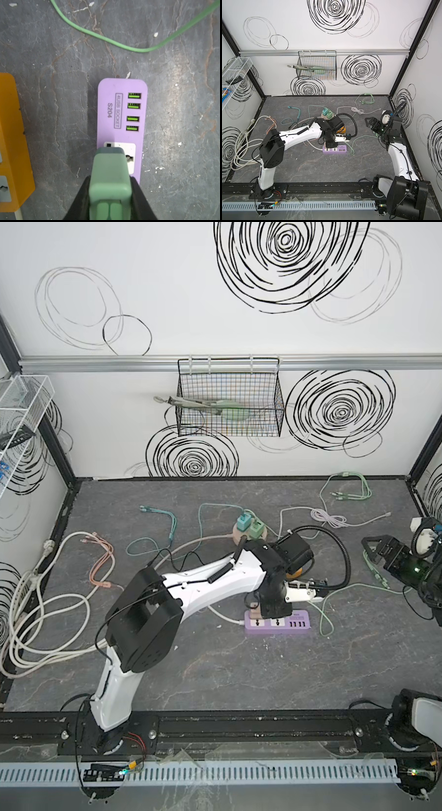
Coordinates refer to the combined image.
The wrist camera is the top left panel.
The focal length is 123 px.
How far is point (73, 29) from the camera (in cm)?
14.0
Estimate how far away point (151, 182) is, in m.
0.169
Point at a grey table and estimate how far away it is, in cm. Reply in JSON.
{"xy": [203, 95], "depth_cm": 14.6}
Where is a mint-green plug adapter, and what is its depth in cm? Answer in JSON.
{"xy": [110, 171], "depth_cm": 8.2}
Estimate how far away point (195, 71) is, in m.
0.141
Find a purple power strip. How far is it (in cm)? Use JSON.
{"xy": [121, 110], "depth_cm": 12.3}
